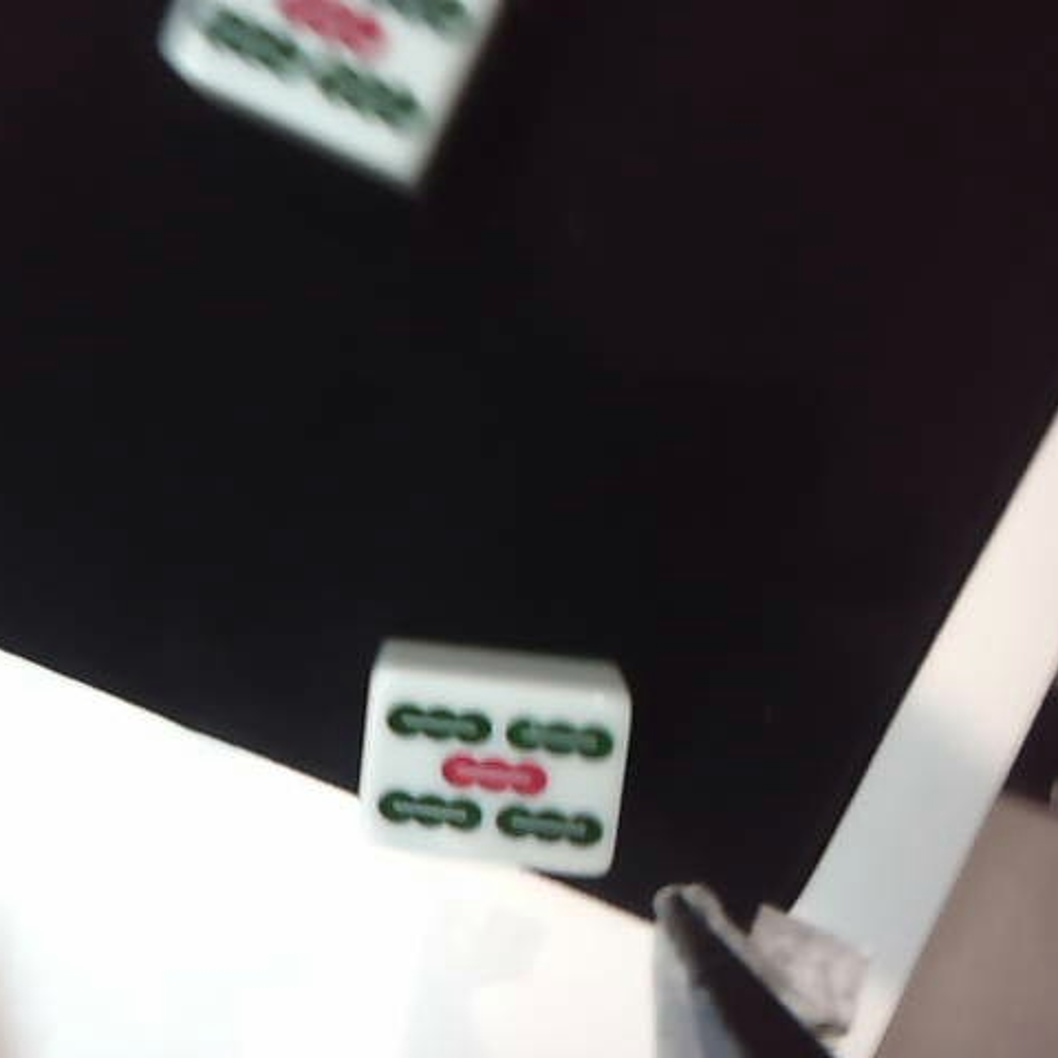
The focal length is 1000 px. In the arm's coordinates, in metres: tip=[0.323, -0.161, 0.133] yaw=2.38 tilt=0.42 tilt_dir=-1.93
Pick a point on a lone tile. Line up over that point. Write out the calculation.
Lone tile: at (497, 759)
Where the gripper would land: (416, 701)
Error right in the image ≈ 0.014 m
Error up in the image ≈ -0.009 m
Image right, in the arm's axes = (cos(yaw), sin(yaw)) = (cos(2.38), sin(2.38)) = (-0.724, 0.690)
Image up, in the arm's axes = (-sin(yaw), cos(yaw)) = (-0.690, -0.724)
Move = error right × image right + error up × image up = 0.014 × (-0.724, 0.690) + (-0.009) × (-0.690, -0.724) = (-0.004, 0.016) m
Goal = tip + move = (0.323, -0.161) + (-0.004, 0.016) = (0.319, -0.145) m
Distance to move = √((-0.004)² + 0.016²) = 0.016 m
Lined up before moving (within 0.02 m)? 0.016 < 0.02, so yes
